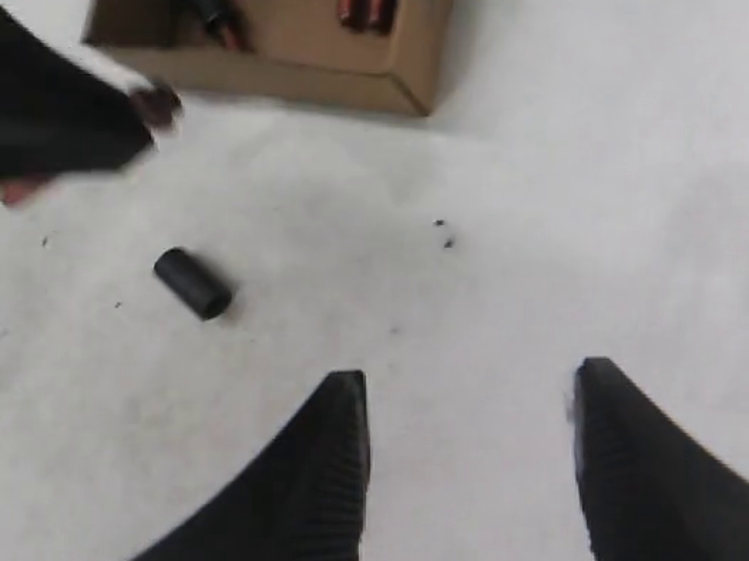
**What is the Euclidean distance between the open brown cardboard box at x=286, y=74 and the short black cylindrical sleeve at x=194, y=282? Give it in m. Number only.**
0.106

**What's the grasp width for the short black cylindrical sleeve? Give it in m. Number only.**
0.018

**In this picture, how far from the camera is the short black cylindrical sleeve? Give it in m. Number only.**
0.319

